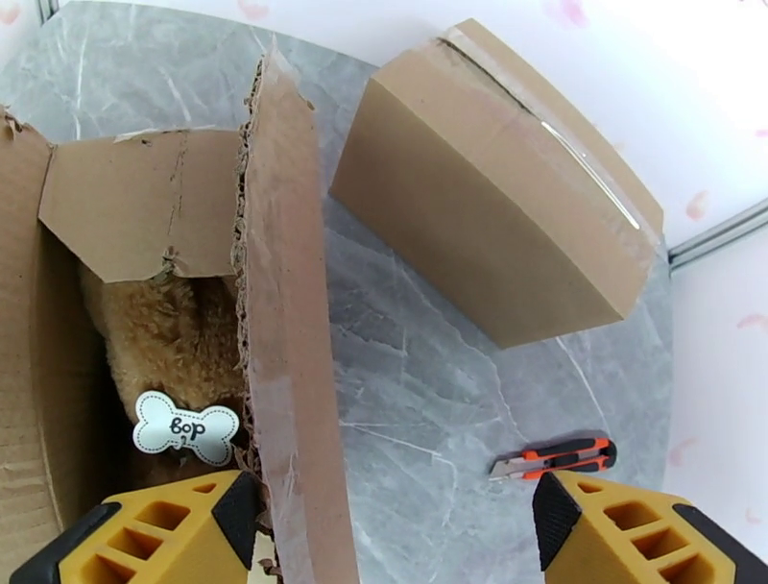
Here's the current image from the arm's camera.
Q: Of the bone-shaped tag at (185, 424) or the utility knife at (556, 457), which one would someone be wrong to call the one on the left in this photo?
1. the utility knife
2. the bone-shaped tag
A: 1
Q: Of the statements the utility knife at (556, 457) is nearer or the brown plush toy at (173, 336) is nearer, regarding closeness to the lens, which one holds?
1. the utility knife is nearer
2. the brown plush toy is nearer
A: 2
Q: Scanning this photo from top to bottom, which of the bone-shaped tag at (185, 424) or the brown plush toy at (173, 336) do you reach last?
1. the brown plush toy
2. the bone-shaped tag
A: 2
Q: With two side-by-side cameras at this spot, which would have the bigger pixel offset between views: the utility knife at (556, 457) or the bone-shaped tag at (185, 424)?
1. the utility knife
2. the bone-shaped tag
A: 2
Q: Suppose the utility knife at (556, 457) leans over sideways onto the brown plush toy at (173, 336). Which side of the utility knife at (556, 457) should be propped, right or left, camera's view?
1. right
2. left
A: 2
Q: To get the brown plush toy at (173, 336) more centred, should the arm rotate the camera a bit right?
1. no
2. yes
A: 1
